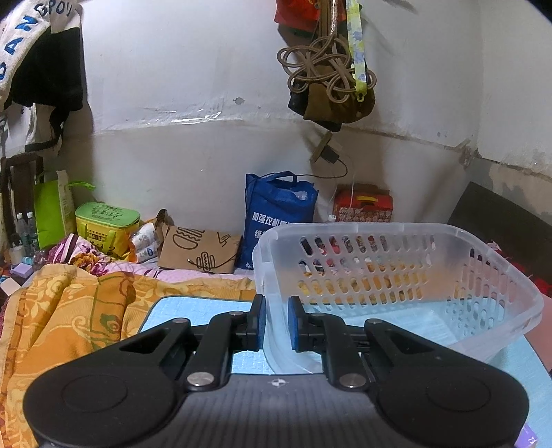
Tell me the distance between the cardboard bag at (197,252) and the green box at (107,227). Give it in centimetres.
37.8 centimetres
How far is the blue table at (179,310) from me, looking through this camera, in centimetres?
32.9 centimetres
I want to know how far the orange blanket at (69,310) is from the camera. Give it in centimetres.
51.0 centimetres
